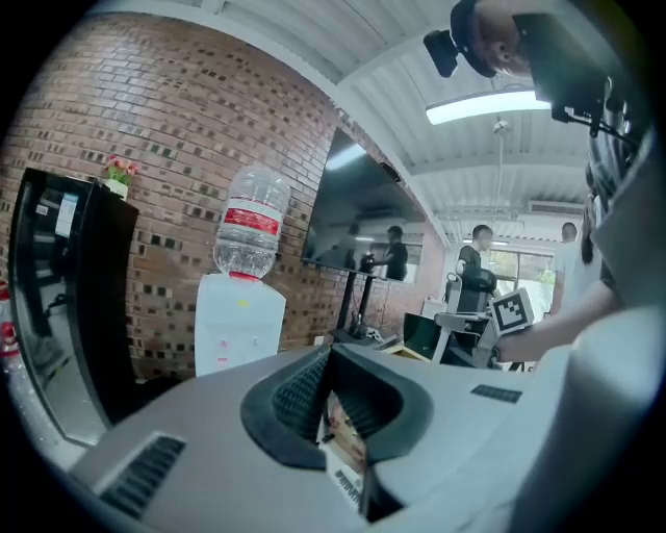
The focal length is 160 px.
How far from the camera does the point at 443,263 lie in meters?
4.98

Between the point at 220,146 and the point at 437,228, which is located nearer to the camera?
the point at 220,146

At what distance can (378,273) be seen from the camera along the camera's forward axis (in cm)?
104.3

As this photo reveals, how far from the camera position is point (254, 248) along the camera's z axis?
0.54 meters

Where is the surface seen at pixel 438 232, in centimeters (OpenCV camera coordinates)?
(293.3, -93.5, 395.8)

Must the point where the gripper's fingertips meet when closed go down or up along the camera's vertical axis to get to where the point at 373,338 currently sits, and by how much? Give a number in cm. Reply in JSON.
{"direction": "down", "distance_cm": 44.3}

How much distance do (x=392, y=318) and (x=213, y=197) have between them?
8.471ft

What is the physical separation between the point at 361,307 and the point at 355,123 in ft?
6.03

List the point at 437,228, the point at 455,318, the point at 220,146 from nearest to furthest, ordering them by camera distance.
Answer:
the point at 455,318
the point at 220,146
the point at 437,228

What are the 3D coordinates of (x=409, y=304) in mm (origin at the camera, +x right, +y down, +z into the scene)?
(1422, 750, 2809)

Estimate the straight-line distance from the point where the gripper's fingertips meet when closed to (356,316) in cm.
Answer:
95.0

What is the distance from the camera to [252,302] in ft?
1.65

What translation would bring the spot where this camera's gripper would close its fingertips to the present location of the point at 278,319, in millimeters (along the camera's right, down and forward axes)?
(-232, 158, 470)

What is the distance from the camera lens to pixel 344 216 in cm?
78.1

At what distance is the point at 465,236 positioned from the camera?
4531 mm

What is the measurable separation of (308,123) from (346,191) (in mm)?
803

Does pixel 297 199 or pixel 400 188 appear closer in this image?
pixel 297 199

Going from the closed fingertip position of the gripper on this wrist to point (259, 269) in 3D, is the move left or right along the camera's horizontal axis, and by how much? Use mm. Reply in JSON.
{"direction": "left", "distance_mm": 300}

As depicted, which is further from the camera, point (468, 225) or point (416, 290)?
point (468, 225)

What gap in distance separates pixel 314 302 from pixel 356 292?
521 mm

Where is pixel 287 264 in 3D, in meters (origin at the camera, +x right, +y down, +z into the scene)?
(-0.323, -0.004, 1.039)

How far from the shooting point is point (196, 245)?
2.150ft

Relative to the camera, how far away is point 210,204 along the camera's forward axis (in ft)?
2.22

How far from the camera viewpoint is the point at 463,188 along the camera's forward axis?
8.306 ft

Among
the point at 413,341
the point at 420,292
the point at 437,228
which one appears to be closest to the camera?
the point at 413,341

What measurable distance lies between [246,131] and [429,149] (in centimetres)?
255.2

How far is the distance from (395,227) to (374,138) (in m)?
1.28
